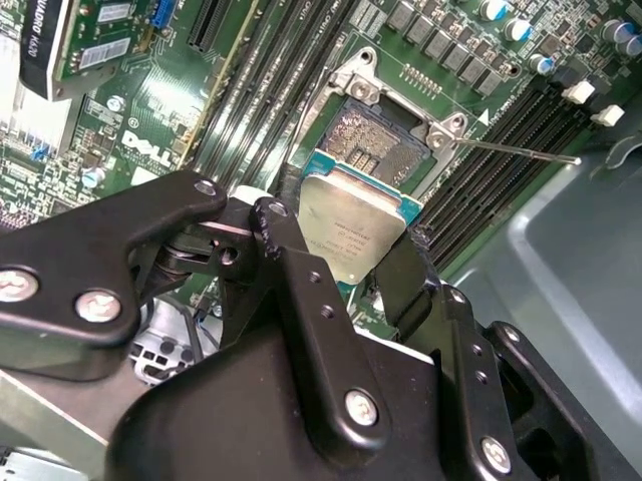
Which of the spot at pixel x=321, y=239 or the spot at pixel x=524, y=273 is the shorter distance from the camera? the spot at pixel x=321, y=239
Determine the distance from the spot at pixel x=524, y=273 to the spot at pixel x=557, y=387. 116 mm
Tell me how far into the scene the spot at pixel x=557, y=387 sits, measured from the camera. 98 mm
Depth of the spot at pixel x=485, y=458 from the viewer? 65 mm
Going by depth from the camera, is the spot at pixel x=607, y=426 the nearer one relative to the spot at pixel x=196, y=217? Yes or no? no
